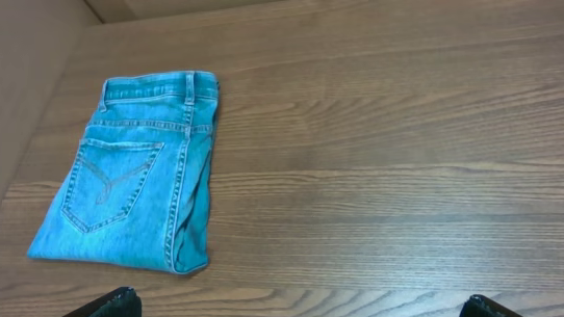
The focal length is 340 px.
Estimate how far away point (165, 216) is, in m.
0.426
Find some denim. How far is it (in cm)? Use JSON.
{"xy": [127, 218], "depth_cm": 44.2}
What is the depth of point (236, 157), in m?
0.497
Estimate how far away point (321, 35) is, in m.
0.582
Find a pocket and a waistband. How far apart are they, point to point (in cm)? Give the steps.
Pocket: pixel (112, 165), depth ≈ 49.4 cm
Waistband: pixel (191, 84), depth ≈ 49.0 cm
Offset in the image plane ≈ 16.7 cm
Depth offset = 49.4 − 49.0 = 0.4 cm
Total distance = √(offset in the image plane² + depth offset²) = √(16.7² + 0.4²) = 16.7 cm
